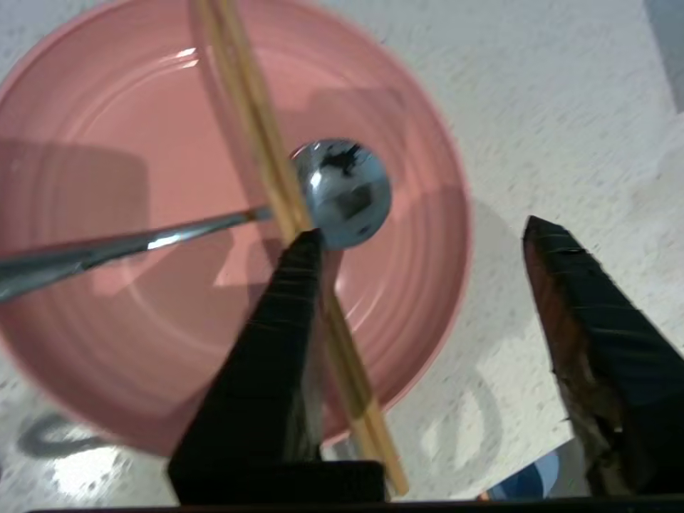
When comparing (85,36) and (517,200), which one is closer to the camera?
(85,36)

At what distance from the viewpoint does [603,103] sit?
12.46 inches

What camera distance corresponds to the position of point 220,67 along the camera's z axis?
0.211 meters

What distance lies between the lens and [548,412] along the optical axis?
27.1 cm

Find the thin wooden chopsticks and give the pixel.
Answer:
(271, 184)

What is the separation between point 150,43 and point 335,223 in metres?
0.111

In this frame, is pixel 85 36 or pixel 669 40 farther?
pixel 669 40

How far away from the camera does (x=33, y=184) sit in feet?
0.647

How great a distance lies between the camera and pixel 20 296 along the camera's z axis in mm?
191

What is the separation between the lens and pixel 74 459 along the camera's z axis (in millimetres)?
200

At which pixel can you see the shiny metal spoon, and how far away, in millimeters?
(339, 192), 226 millimeters

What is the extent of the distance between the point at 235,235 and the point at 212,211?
0.049 ft

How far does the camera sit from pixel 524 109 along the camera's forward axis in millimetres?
296

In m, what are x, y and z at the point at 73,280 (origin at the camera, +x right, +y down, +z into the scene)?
(-0.109, 0.010, 0.200)

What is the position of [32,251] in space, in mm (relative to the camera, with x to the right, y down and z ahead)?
(-121, -2, 193)

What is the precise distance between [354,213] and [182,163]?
81 millimetres

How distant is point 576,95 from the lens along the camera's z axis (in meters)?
0.310

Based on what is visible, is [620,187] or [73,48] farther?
[620,187]

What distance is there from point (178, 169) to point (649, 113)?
32.7 cm
